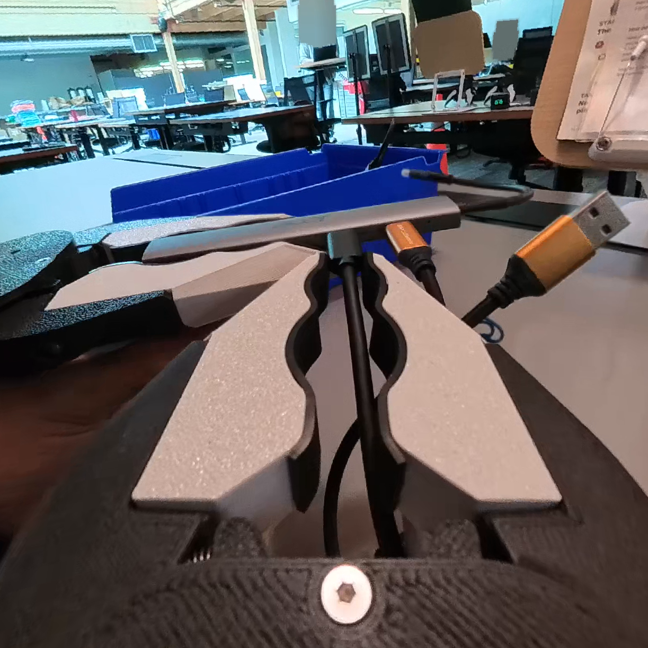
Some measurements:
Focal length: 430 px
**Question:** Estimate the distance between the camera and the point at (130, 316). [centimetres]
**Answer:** 13.7 cm

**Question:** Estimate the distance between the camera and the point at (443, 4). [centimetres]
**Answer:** 165.3 cm

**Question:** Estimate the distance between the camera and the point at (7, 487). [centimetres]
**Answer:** 16.8 cm

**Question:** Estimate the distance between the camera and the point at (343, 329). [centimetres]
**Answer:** 34.3 cm

